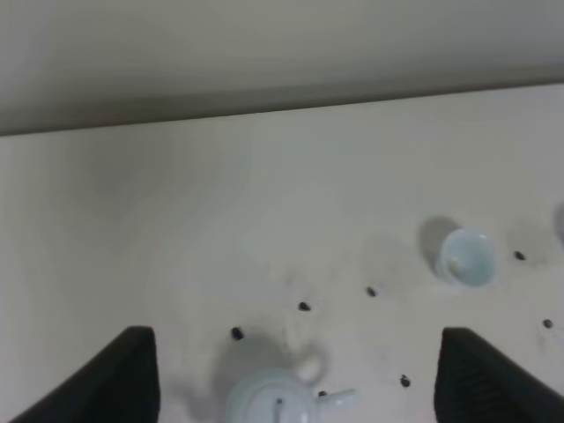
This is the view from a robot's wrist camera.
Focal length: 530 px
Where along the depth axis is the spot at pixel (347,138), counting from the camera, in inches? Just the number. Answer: 21.8
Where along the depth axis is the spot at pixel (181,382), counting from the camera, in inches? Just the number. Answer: 17.1
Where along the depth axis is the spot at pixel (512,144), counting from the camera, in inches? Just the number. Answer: 24.0
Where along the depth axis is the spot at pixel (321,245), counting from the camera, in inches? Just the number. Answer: 19.9
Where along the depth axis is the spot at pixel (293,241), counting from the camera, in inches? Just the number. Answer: 19.7
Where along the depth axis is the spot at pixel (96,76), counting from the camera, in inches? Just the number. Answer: 19.2
